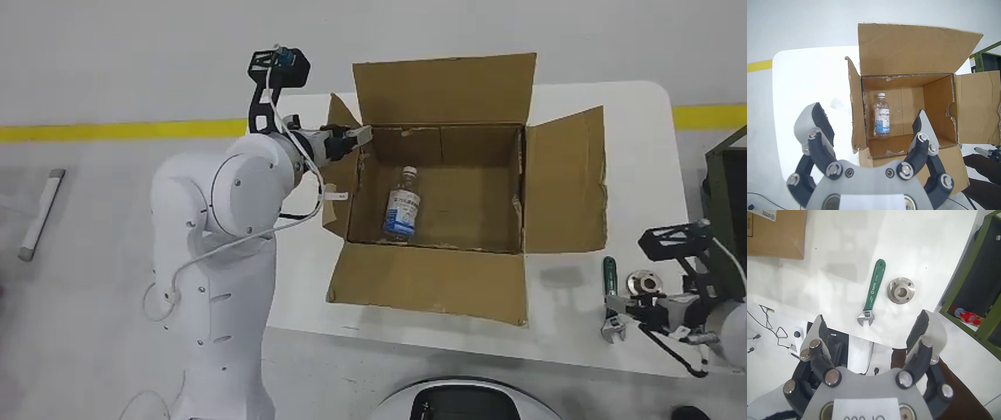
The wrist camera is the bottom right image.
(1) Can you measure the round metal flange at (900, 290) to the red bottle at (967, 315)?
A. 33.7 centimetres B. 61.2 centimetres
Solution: B. 61.2 centimetres
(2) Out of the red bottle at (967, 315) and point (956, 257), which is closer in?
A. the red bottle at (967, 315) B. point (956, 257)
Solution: B. point (956, 257)
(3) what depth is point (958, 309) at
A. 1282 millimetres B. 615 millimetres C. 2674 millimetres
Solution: B. 615 millimetres
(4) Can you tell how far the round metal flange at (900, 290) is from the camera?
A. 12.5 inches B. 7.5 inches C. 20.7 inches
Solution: B. 7.5 inches
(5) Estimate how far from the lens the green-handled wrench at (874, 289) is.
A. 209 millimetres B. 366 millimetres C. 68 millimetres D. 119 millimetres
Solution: A. 209 millimetres
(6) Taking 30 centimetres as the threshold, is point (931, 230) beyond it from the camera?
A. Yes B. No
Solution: B. No
